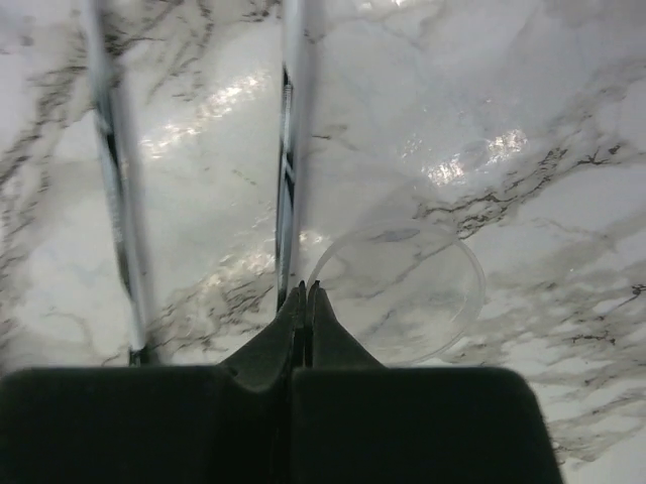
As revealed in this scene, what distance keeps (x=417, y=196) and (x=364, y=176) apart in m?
0.023

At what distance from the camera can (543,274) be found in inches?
6.80

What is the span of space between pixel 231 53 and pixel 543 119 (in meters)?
0.119

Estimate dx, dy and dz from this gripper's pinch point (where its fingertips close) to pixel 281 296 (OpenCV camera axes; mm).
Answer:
(-15, 5, 40)

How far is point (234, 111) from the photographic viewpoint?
156 mm

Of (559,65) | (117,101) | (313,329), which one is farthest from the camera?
(117,101)

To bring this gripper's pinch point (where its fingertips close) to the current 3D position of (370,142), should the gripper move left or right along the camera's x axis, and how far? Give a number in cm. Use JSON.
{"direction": "right", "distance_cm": 2.4}

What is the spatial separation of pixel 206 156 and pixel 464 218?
0.365 feet

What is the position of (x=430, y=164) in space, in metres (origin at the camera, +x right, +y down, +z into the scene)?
(0.042, -0.032, 0.157)

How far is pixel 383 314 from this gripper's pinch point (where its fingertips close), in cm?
5.5

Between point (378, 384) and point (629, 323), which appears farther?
point (629, 323)

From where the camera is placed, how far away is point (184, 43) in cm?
14.7

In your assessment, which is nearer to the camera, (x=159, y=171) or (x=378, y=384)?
(x=378, y=384)

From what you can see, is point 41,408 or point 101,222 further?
point 101,222

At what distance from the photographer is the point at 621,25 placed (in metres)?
0.131

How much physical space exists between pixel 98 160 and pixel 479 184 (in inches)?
6.39

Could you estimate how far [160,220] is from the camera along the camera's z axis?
0.181 m

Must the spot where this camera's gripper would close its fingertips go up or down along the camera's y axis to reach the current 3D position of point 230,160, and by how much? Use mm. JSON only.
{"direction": "up", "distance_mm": 54}

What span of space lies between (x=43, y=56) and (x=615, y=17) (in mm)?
209

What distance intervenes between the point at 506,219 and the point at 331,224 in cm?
7.3

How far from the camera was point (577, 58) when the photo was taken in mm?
136

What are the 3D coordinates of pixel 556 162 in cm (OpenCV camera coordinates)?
(8.9, -3.1, 15.2)

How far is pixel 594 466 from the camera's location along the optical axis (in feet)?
0.724

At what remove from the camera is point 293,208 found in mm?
170

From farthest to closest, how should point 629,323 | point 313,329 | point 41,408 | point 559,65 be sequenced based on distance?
point 629,323
point 559,65
point 313,329
point 41,408

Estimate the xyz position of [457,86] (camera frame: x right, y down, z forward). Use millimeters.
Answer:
(48, -58, 144)

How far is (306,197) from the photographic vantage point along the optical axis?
0.552 feet
